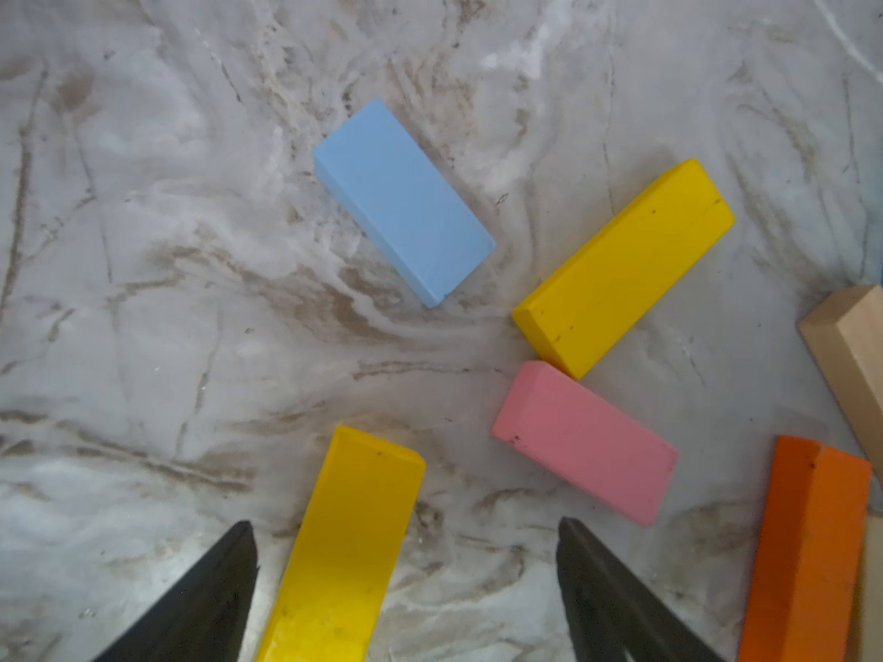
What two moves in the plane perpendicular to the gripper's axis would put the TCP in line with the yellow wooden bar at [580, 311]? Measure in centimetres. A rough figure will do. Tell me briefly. You'd move 6 cm to the right and 4 cm up.
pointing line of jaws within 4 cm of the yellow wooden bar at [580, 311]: No
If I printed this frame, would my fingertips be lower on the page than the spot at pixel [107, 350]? Yes.
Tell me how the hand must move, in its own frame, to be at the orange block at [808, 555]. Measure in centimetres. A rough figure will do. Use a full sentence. It's 15 cm to the right, 4 cm down and 3 cm forward.
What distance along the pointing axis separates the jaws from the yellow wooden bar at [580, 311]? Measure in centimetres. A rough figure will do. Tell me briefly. 5 cm in the pointing direction.
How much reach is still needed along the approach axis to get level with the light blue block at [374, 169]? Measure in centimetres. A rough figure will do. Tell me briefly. Approximately 6 cm.
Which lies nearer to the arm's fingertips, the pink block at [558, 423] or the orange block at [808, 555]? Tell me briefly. The pink block is the closer one.
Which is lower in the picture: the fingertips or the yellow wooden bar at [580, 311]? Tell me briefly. The fingertips are lower in the picture.
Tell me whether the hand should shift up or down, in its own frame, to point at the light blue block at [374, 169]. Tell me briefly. Go up.
